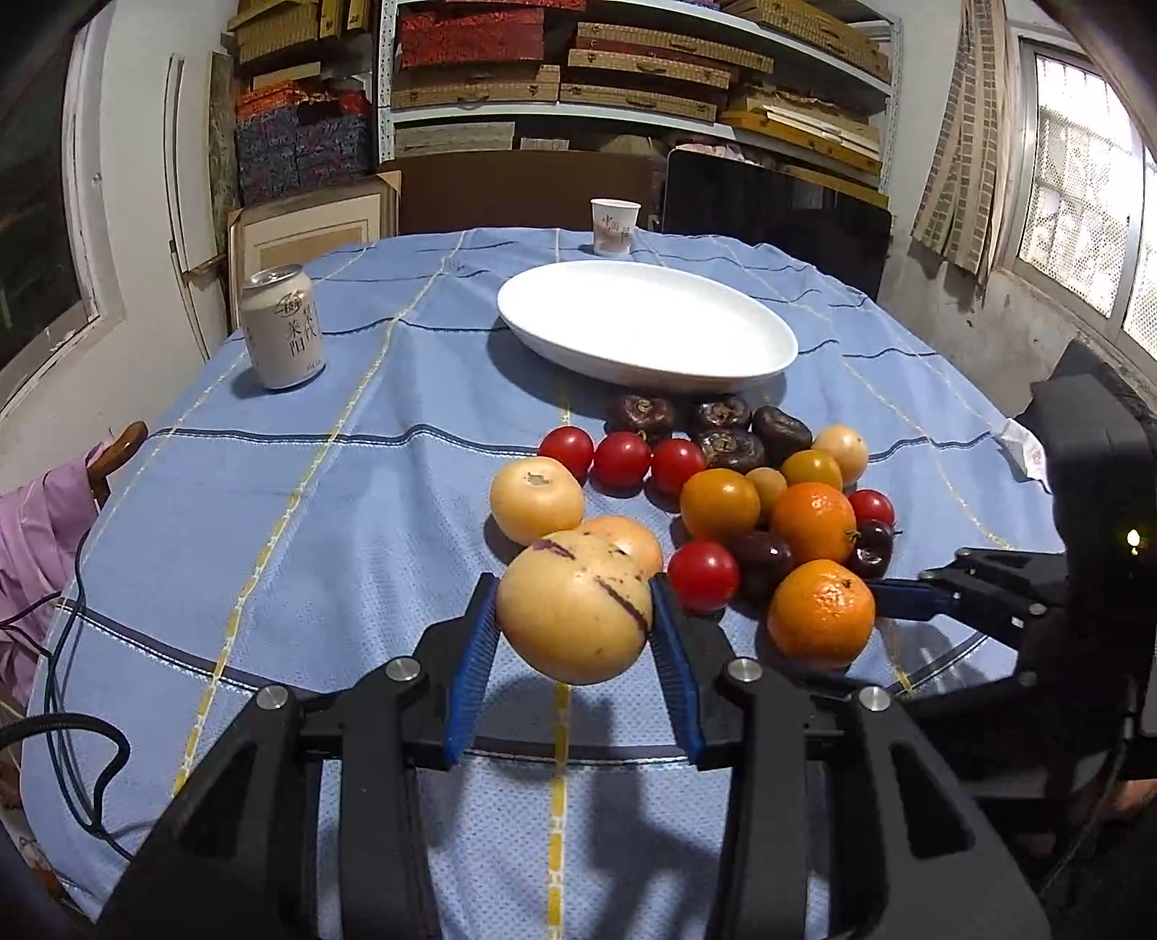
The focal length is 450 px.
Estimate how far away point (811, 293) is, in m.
0.520
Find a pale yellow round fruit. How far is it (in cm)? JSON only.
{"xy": [572, 605], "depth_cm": 9.9}
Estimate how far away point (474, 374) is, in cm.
31.9
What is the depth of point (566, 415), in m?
0.287
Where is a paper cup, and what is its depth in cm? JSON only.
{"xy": [616, 217], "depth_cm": 55.4}
